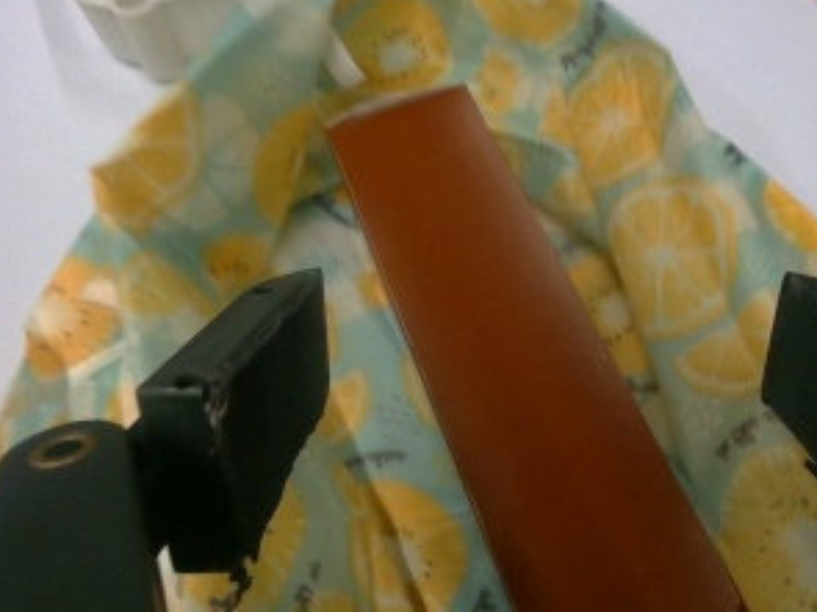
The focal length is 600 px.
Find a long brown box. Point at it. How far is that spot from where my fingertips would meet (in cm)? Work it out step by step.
Where the fingertips would meet: at (534, 314), depth ≈ 11.2 cm
Long brown box: at (599, 546), depth ≈ 13.9 cm
Forward = object depth - fingertip depth = 13.9 - 11.2 = 2.7 cm
Right of the fingertips ≈ 1.7 cm
Down from the fingertips ≈ 5.6 cm
Straight-line distance = sqrt(forward^2 + right^2 + down^2) = sqrt(2.7^2 + 1.7^2 + 5.6^2) = 6.4 cm
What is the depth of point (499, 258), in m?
0.17
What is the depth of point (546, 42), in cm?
22.8
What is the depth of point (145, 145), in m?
0.15
